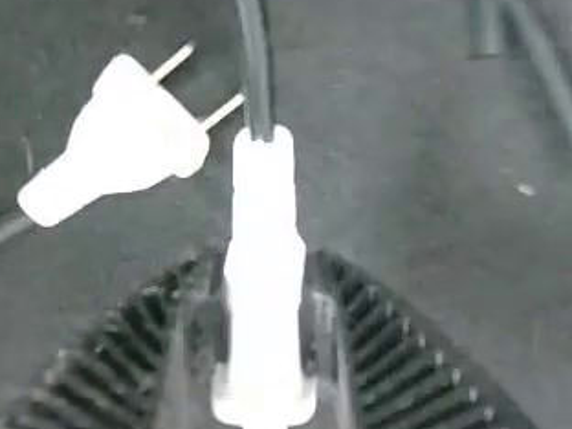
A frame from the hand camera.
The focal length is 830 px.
Input: does the surface at <556, 246> exceed 41 centimetres in distance from the camera
Output: no
Input: Depth of the white plug at pixel <263, 198> from the viewer?
Output: 12.4 centimetres
Input: What is the distance between the camera and the surface at <52, 224>?
Output: 17.5 centimetres
Input: is the surface at <52, 330> further away than 36 centimetres from cam
Output: no
Input: What's the depth to the surface at <473, 384>?
Output: 10.1 centimetres
Input: Measure the white plug at pixel <263, 198> to the surface at <464, 204>, straight line.
Output: 5.9 centimetres
Input: need distance the surface at <272, 380> to the surface at <52, 224>
Output: 7.1 centimetres
